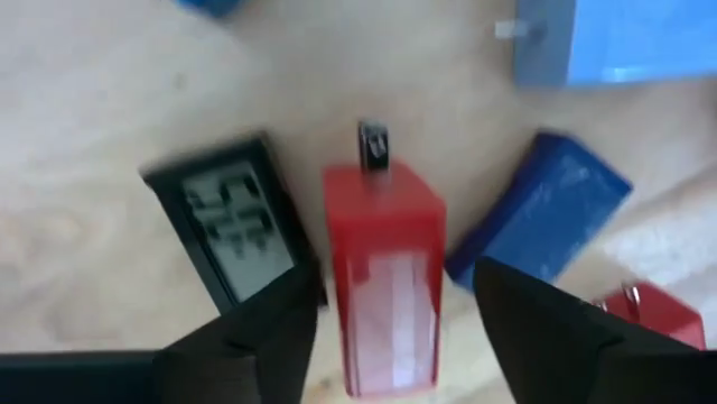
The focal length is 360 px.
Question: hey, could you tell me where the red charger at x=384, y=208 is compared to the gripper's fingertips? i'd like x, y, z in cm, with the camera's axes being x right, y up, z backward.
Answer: (-0.5, 1.9, 2.4)

